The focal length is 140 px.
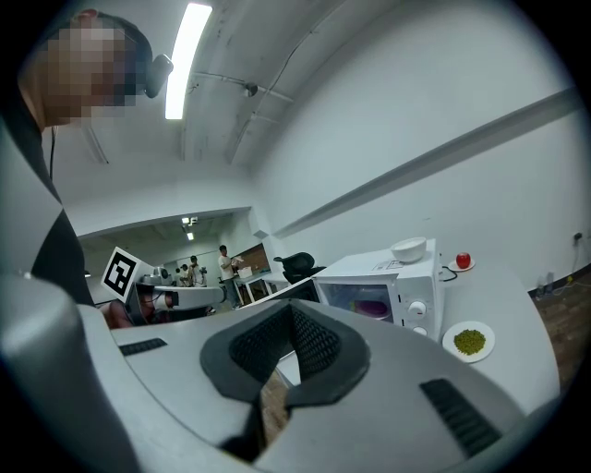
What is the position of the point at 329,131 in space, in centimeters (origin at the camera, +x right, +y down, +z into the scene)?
(39.5, -113.3, 131.9)

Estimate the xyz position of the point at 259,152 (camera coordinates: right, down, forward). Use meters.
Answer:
(-0.642, -1.557, 2.425)

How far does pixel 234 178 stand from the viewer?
8.705ft

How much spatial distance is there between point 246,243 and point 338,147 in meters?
3.284

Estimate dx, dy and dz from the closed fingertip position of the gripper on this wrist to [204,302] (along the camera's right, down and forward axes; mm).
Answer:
(-119, 44, 61)

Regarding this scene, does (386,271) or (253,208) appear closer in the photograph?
(386,271)

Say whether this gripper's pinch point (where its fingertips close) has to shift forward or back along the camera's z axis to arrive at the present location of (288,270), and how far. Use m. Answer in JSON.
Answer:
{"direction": "forward", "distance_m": 0.990}

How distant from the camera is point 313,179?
65.33 inches

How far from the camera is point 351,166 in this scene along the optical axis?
1.261m

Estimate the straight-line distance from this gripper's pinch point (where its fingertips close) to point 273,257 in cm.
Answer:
267.7

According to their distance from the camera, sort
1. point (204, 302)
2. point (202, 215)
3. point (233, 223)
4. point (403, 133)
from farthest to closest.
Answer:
point (233, 223), point (202, 215), point (403, 133), point (204, 302)

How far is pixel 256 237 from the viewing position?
3210 millimetres

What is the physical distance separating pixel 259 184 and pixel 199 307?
2.796 metres

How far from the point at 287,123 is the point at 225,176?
5.243ft

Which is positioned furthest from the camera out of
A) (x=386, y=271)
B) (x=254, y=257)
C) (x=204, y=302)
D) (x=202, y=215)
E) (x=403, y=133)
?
(x=254, y=257)

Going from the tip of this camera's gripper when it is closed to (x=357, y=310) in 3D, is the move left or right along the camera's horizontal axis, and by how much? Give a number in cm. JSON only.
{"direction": "right", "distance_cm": 26.5}

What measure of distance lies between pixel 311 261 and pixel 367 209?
0.882 metres

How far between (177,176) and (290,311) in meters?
3.055

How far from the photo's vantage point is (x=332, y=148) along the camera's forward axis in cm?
135.0

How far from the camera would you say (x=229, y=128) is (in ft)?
6.433

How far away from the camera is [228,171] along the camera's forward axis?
260.6 cm

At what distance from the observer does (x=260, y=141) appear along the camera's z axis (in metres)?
2.319

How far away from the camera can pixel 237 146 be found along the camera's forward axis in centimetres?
217.5

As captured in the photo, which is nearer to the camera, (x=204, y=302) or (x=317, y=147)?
(x=204, y=302)

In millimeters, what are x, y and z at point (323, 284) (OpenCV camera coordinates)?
(127, 211, 563)

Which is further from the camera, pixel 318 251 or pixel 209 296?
pixel 318 251

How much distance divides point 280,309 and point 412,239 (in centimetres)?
42.2
